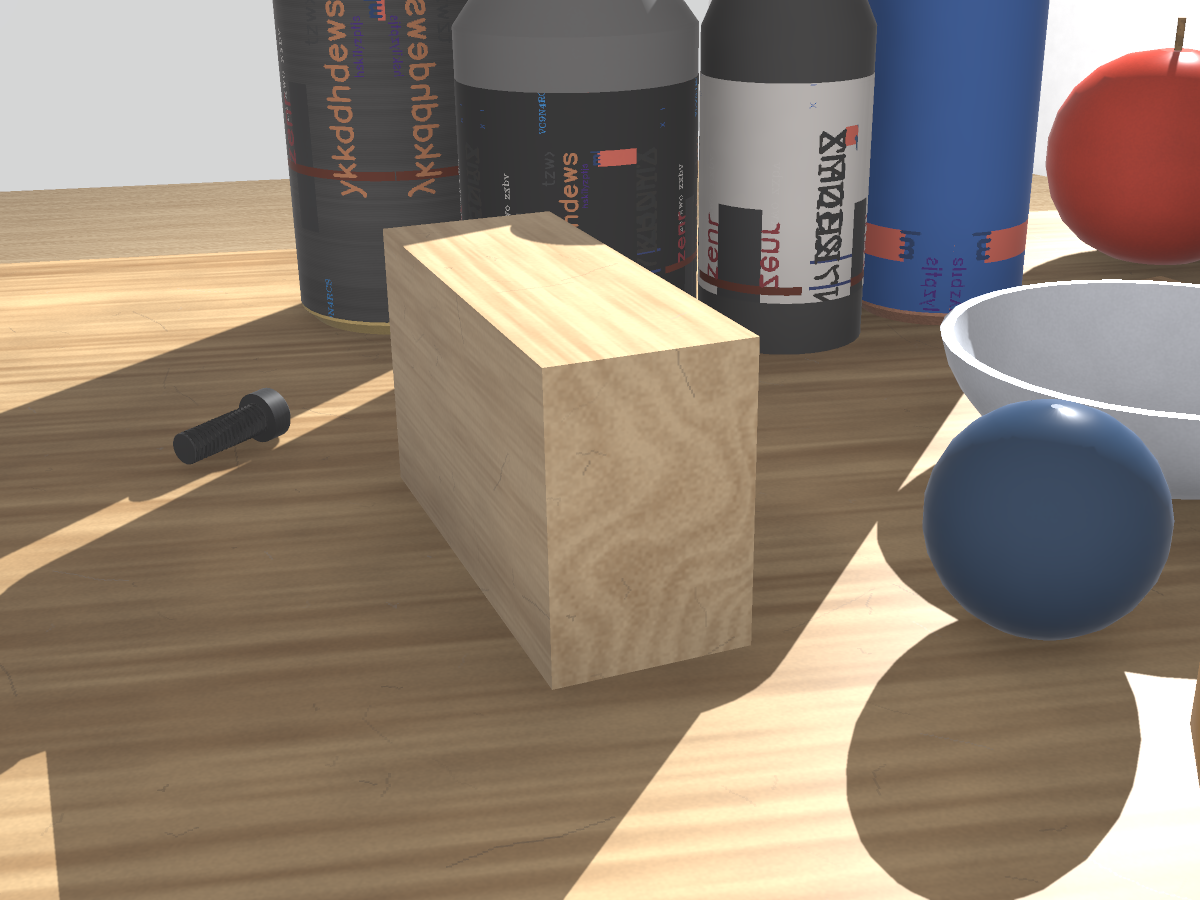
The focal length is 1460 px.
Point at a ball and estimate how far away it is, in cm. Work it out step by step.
Position in the image: (1048, 519)
Opposite edges: (923, 519), (1173, 519)
Size in pixels = 1173 − 923 = 250 px
Real size ≈ 4.1 cm
Distance from the camera = focal length × real size / size in pixels = 1460 × 4.1 / 250 = 23.9 cm
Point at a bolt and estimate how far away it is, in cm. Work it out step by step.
Position in the image: (236, 427)
Opposite edges: (175, 453), (287, 405)
Size in pixels = √((287 − 175)² + (453 − 405)²) = 122 px
Real size ≈ 3.0 cm
Distance from the camera = focal length × real size / size in pixels = 1460 × 3.0 / 122 = 35.9 cm
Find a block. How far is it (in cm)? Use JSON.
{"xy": [577, 440], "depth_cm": 23.5}
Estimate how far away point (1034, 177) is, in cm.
461.6
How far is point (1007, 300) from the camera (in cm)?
36.6
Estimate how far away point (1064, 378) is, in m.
0.367
